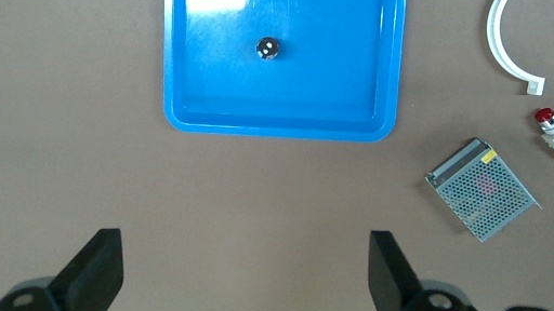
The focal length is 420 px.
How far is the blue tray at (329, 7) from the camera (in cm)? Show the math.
Physical size ≈ 33.6 cm
Opposite edges: (164, 37), (401, 47)
Size in the image = √((401 − 164)² + (47 − 37)²) = 237 px
Depth = focal length × physical size / size in the image = 420 × 33.6 / 237 = 59.5 cm
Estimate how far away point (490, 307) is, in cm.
66.5
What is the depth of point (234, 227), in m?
0.663
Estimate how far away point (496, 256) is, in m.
0.652
